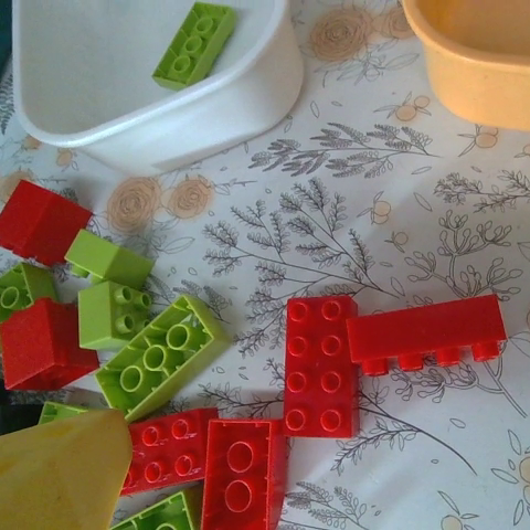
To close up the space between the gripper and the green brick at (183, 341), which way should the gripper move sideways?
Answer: left
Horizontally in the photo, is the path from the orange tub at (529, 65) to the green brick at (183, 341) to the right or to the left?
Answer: left
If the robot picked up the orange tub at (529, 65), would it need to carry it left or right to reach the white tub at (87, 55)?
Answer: left
